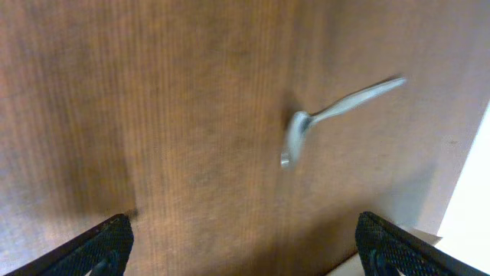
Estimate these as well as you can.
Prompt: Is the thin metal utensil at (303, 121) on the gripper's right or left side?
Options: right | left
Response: right

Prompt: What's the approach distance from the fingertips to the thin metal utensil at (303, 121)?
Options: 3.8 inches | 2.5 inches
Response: 2.5 inches

